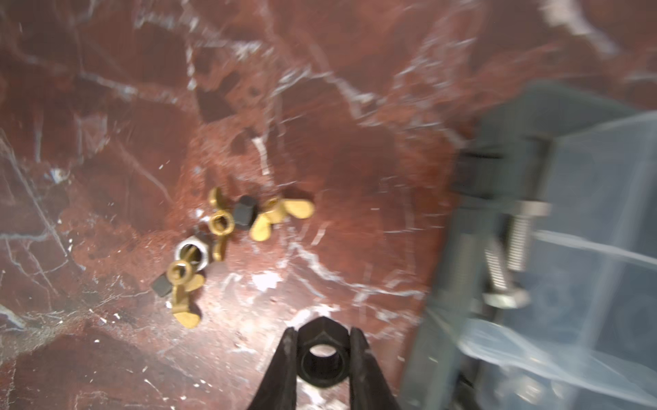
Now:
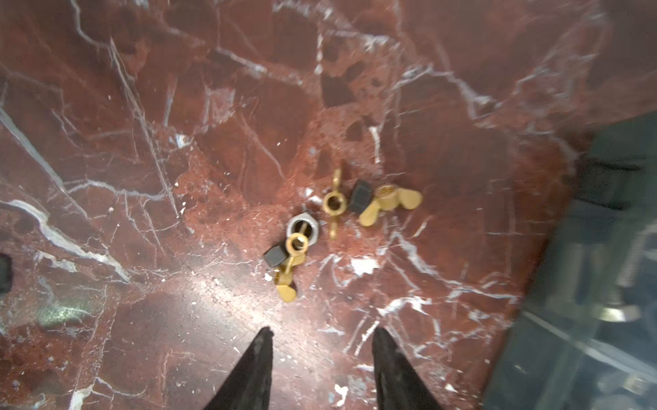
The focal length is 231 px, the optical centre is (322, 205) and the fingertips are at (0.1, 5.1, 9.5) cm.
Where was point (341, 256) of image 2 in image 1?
[241, 274]
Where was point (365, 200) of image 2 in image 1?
[245, 217]
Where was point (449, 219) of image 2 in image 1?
[346, 223]
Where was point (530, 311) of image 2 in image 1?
[428, 306]
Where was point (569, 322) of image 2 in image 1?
[452, 316]
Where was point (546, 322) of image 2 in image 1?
[438, 316]
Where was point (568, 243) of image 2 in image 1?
[459, 234]
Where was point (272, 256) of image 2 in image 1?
[158, 287]
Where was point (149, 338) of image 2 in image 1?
[55, 383]
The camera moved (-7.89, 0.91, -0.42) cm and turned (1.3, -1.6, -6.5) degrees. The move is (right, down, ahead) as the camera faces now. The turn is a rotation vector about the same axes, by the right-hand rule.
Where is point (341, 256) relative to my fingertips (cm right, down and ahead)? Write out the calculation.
Match in image 1: (241, 274)
Lens distortion: small
With the camera's turn undone = (241, 274) rotated by (-1.3, 1.6, 6.5) degrees = (240, 270)
Shift in x = 240 - 341 = -101 px
Pixels from centre = 240 - 322 = -82 px
Depth = (focal length * move right - pixels from centre * move ahead) / shift = (231 * (-7.89) - (-82) * (-0.42)) / (-101) = (-1822.59 - 34.44) / (-101) = -1857.03 / (-101) = 18.4 cm
Right of the camera ~ 1.5 cm
Down from the camera ~ 3.7 cm
From the fingertips = (right, down, depth) - fingertips = (1.5, 3.7, 18.4) - (0.1, 5.1, 9.5) = (1.4, -1.4, 8.9) cm
Would closing now pinch that exact spot? no
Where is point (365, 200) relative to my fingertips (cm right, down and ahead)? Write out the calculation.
Match in image 1: (245, 217)
Lens distortion: small
With the camera's turn undone = (245, 217) rotated by (-1.3, 1.6, 6.5) degrees = (251, 214)
Shift in x = 251 - 365 = -114 px
Pixels from centre = 251 - 322 = -71 px
Depth = (focal length * move right - pixels from centre * move ahead) / shift = (231 * (-7.89) - (-71) * (-0.42)) / (-114) = (-1822.59 - 29.82) / (-114) = -1852.41 / (-114) = 16.2 cm
Right of the camera = (x - centre x) * depth / focal length = (365 - 322) * 16.2 / 231 = 3.0 cm
Down from the camera = (y - centre y) * depth / focal length = (200 - 205) * 16.2 / 231 = -0.4 cm
From the fingertips = (right, down, depth) - fingertips = (3.0, -0.4, 16.2) - (0.1, 5.1, 9.5) = (2.9, -5.5, 6.7) cm
Would closing now pinch that exact spot? no
